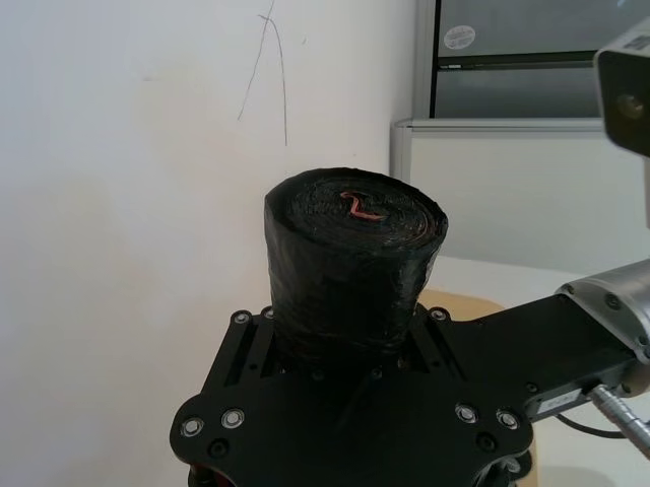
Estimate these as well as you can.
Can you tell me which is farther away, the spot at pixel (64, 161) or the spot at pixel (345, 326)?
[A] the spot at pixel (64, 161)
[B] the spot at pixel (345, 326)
A
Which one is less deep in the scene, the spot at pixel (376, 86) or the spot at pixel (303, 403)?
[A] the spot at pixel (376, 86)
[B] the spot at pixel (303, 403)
B
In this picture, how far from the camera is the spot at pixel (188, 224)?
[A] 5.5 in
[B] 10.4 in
B
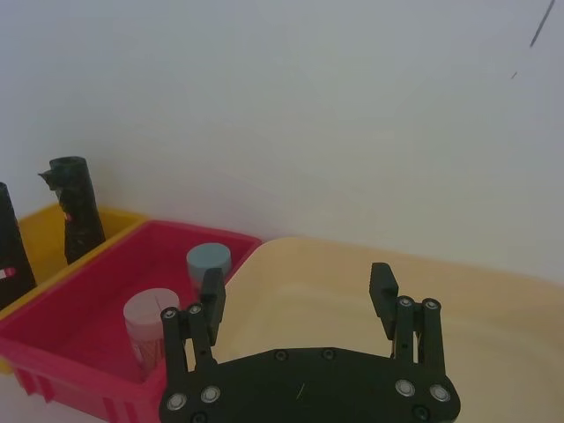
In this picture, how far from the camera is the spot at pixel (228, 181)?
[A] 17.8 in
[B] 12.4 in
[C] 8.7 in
A
